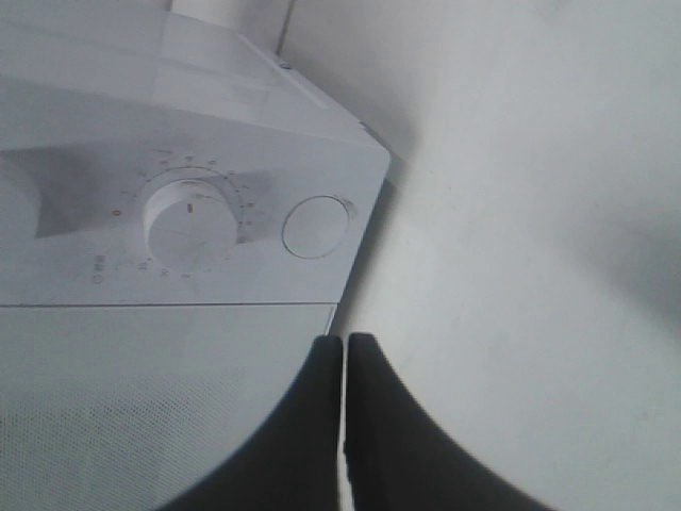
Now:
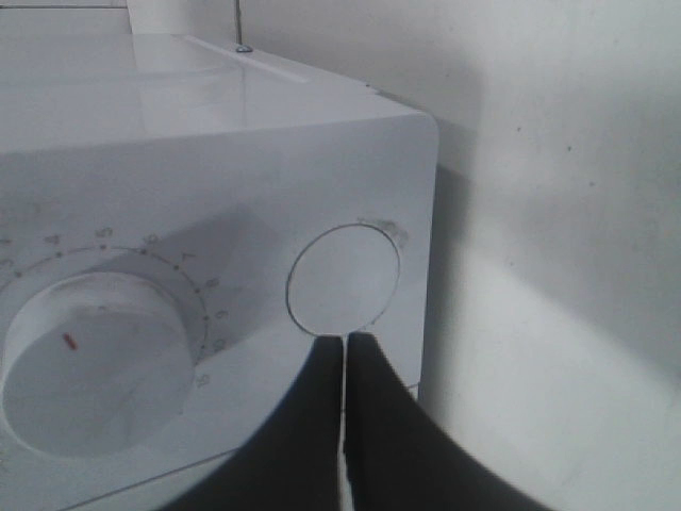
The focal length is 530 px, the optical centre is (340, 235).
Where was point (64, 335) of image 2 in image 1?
[188, 204]
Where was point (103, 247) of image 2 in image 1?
[209, 169]
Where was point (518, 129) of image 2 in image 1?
[430, 172]
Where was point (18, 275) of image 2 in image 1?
[167, 170]
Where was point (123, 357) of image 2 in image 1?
[208, 224]
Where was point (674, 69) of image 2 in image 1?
[494, 166]
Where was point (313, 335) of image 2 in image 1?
[290, 252]
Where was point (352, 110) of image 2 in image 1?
[347, 136]
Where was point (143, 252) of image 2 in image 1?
[225, 178]
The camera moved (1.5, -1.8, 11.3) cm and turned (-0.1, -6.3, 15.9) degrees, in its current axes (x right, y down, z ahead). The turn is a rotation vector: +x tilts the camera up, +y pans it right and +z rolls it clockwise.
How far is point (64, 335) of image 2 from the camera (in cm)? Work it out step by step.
Match in image 1: (188, 204)
Lens distortion: small
Without the rotation = (188, 204) rotated by (0.1, 6.3, -15.9) degrees = (246, 238)
Parallax in x = 246 - 64 = 182 px
Pixels from centre = 246 - 340 = -94 px
Depth = (focal length × move right - pixels from centre × move ahead) / parallax = (530 × 1.5 - (-94) × 11.3) / 182 = (795 - (-1062.2)) / 182 = 1857.2 / 182 = 10.2 cm
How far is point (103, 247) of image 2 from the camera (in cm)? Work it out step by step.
Match in image 1: (209, 169)
Lens distortion: small
Without the rotation = (209, 169) rotated by (0.1, 6.3, -15.9) degrees = (256, 199)
Parallax in x = 256 - 103 = 153 px
Pixels from centre = 256 - 340 = -84 px
Depth = (focal length × move right - pixels from centre × move ahead) / parallax = (530 × 1.5 - (-84) × 11.3) / 153 = (795 - (-949.2)) / 153 = 1744.2 / 153 = 11.4 cm
